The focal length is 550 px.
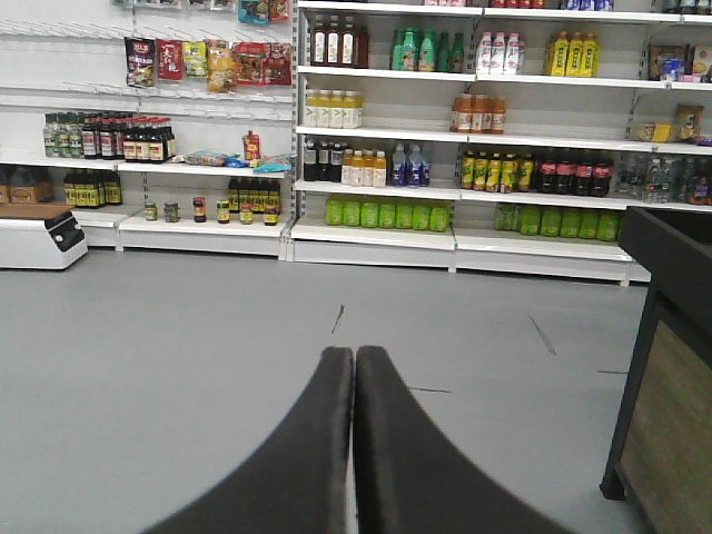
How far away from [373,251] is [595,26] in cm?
162.5

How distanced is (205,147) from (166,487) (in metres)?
2.278

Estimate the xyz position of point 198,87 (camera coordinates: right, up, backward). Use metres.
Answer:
(-0.860, 0.919, -3.134)

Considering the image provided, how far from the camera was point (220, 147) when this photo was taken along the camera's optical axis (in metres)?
3.268

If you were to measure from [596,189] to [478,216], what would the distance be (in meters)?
0.641

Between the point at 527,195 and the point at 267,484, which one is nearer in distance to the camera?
the point at 267,484

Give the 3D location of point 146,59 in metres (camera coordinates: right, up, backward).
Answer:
(-1.119, 1.044, -3.048)

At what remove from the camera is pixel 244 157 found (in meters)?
3.246

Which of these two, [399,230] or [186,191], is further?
[186,191]

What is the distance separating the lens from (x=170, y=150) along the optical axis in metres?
3.136

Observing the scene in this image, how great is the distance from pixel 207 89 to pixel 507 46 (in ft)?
5.339

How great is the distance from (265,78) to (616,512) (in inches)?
101.77

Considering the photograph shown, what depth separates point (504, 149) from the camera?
3014mm

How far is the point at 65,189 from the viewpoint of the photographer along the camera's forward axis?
3178mm

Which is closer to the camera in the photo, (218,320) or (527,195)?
(218,320)

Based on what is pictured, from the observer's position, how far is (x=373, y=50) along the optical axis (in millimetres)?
2984

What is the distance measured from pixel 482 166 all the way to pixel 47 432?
225.1cm

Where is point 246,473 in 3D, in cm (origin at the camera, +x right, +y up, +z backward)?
(-1.3, -2.9, -7.2)

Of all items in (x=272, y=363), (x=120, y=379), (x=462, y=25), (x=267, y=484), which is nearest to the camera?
(x=267, y=484)

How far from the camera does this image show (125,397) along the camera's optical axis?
1.733 meters

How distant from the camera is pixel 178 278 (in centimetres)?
269.9

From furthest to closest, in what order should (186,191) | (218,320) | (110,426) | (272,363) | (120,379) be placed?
(186,191) > (218,320) > (272,363) > (120,379) > (110,426)

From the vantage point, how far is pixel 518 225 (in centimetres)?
312.3
